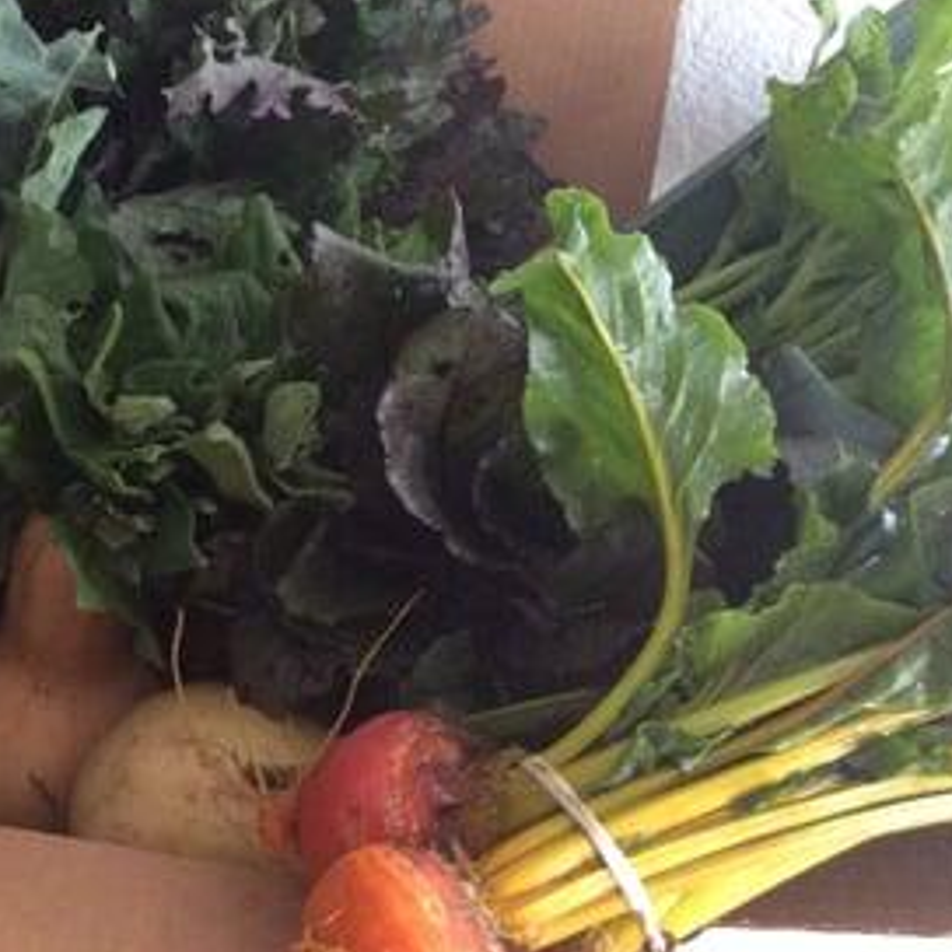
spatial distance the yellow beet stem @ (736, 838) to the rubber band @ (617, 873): 4 cm
